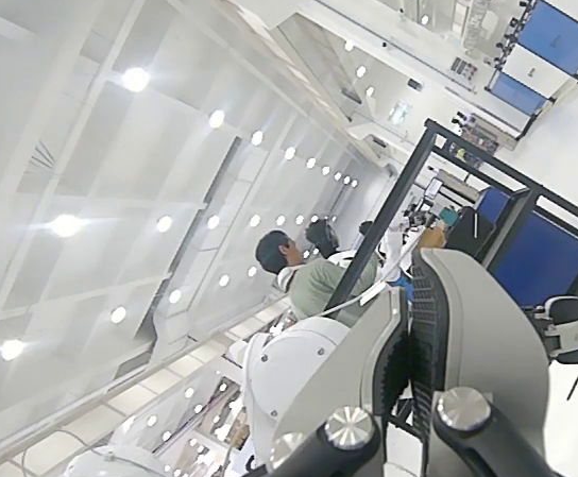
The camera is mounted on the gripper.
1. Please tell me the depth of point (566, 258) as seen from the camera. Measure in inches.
Roughly 72.7 in from the viewpoint.
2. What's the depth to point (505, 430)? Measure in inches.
I'd estimate 3.0 in.
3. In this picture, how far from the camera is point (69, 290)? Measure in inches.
The depth is 204.9 in.
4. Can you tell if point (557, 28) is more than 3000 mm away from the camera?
yes
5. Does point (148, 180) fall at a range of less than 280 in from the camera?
yes
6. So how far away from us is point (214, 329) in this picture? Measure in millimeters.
About 6953 mm.
